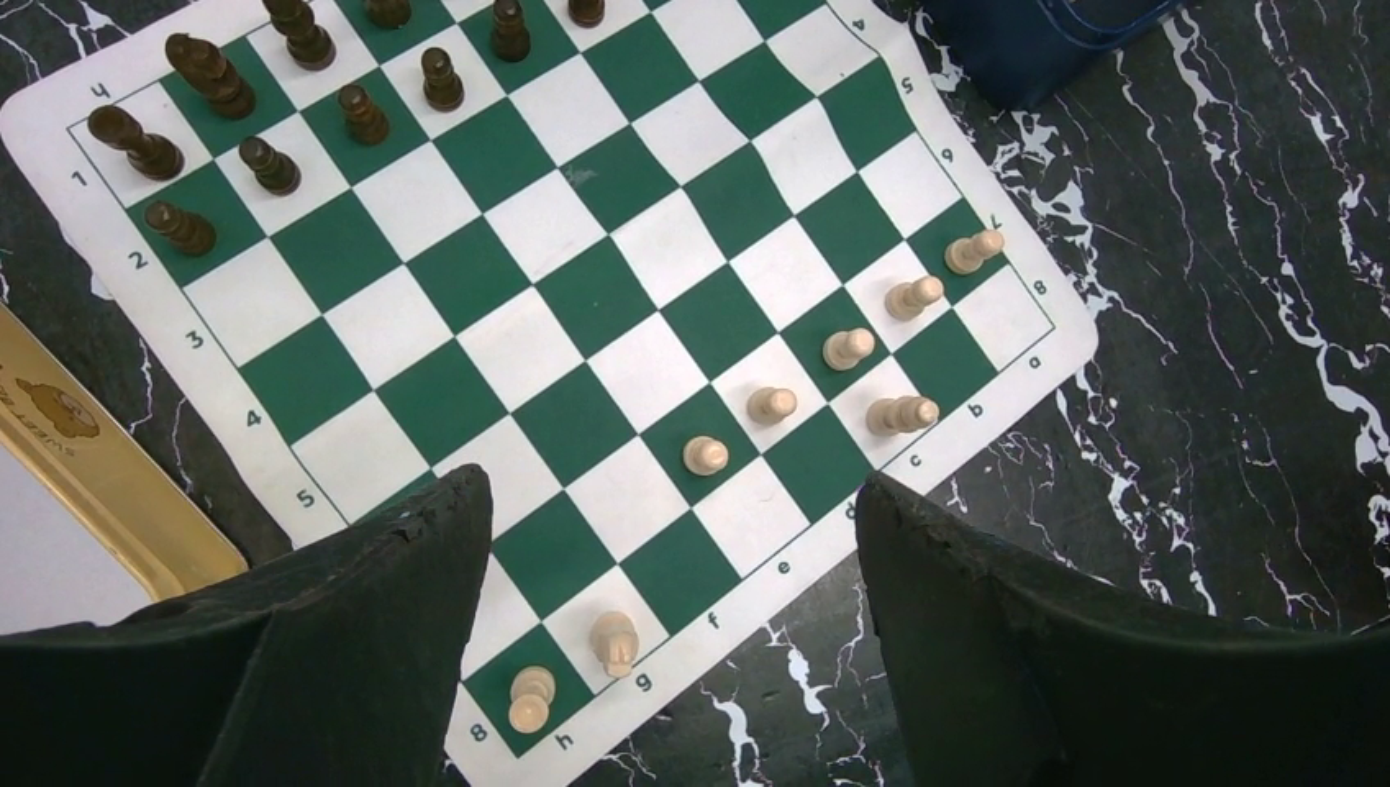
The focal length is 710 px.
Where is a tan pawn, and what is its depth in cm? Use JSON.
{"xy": [972, 250], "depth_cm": 30.1}
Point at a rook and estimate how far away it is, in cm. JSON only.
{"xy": [151, 154], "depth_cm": 25.8}
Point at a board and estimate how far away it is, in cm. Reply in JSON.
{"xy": [533, 279], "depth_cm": 28.8}
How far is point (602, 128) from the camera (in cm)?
29.8
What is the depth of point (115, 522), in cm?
21.4
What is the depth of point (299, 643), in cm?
7.4
